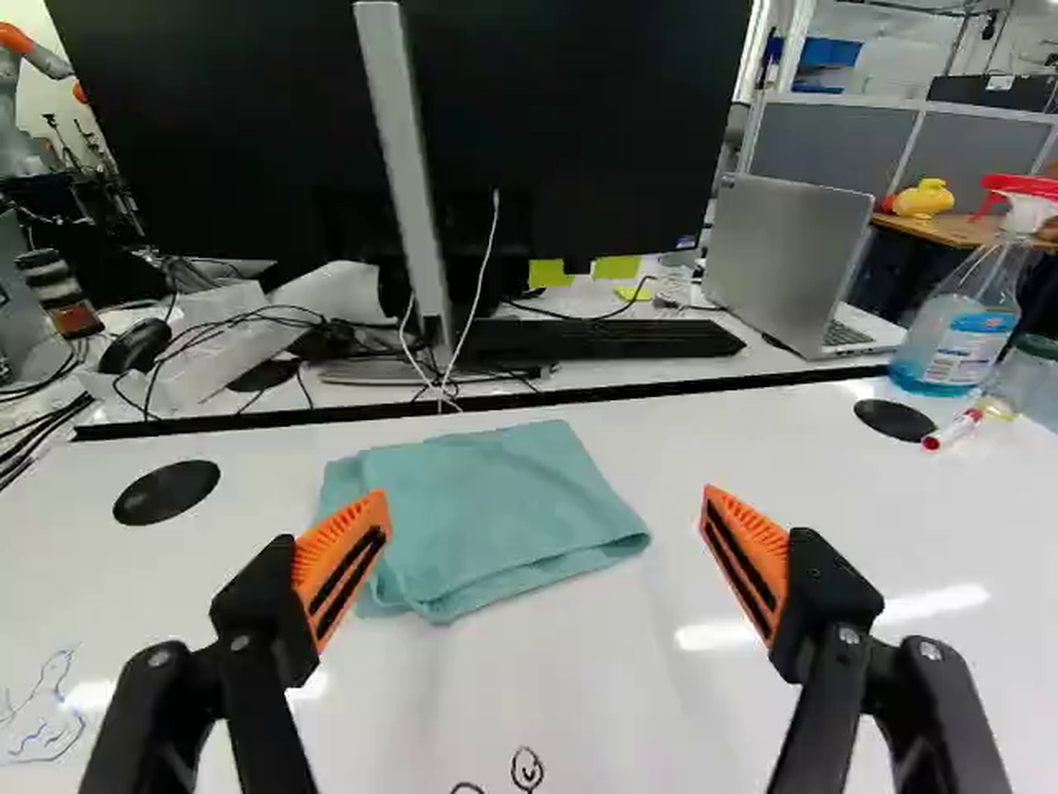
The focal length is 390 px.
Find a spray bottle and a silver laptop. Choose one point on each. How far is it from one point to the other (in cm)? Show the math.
Spray bottle: at (967, 318), depth ~ 47.5 cm
Silver laptop: at (787, 240), depth ~ 59.7 cm
Gap across the image ~ 21.2 cm
Depth gap = 59.7 - 47.5 = 12.2 cm
Total distance = sqrt(gap across the image**2 + depth gap**2) = sqrt(21.2**2 + 12.2**2) = 24.5 cm
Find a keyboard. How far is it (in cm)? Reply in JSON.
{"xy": [498, 339], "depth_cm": 58.9}
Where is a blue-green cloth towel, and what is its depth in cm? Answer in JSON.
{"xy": [501, 513], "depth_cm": 34.6}
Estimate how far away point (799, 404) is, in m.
0.516
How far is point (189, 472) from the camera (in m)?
0.410
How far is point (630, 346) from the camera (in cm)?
59.5
